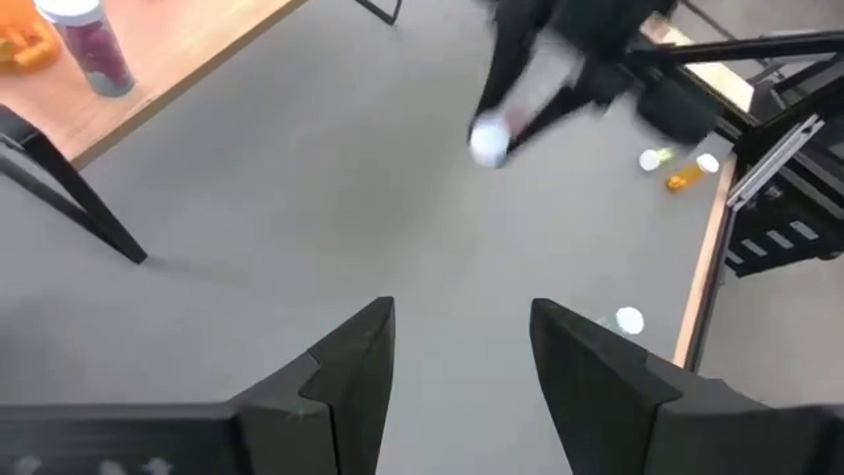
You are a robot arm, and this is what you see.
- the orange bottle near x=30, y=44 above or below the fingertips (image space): above
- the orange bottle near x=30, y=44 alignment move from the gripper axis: 0.233m to the left / 0.078m up
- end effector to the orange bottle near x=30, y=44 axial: 0.165m
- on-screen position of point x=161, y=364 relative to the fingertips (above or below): below
